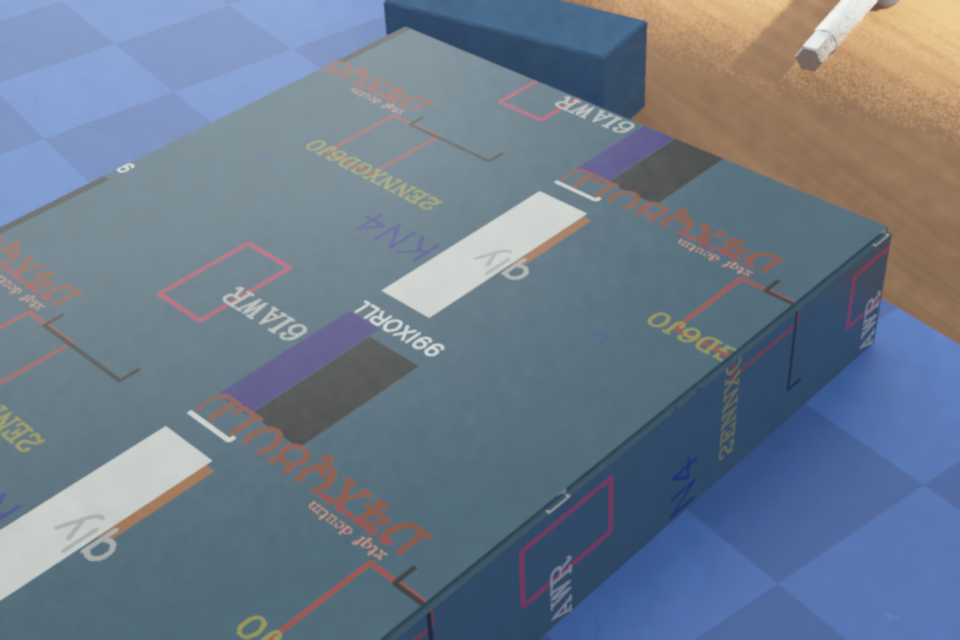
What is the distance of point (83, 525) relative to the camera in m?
0.213

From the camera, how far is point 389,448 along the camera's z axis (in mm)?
223

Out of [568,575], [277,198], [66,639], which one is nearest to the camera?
[66,639]

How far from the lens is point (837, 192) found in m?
0.328

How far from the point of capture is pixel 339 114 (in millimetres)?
306

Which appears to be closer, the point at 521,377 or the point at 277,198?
the point at 521,377

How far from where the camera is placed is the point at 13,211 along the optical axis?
13.06 inches

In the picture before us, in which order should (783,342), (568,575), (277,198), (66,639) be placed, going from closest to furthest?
1. (66,639)
2. (568,575)
3. (783,342)
4. (277,198)

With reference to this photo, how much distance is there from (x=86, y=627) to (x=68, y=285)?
83 mm

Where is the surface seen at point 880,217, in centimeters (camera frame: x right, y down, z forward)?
(9.0, -2.3, 31.9)

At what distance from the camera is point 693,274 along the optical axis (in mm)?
255

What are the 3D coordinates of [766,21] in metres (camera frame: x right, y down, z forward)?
(0.080, -0.083, 0.397)

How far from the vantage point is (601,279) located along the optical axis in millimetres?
255

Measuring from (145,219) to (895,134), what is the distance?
182 millimetres

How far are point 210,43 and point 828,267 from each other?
8.13 inches

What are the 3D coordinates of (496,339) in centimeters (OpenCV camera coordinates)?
(0.3, 0.3, 24.3)

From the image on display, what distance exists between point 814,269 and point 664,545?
5.7 cm

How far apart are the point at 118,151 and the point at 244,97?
0.037m

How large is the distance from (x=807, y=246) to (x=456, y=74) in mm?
96

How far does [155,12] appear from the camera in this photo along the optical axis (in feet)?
1.350

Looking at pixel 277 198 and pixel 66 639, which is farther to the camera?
pixel 277 198

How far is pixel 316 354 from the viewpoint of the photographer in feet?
0.795

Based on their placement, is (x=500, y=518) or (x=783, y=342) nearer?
(x=500, y=518)
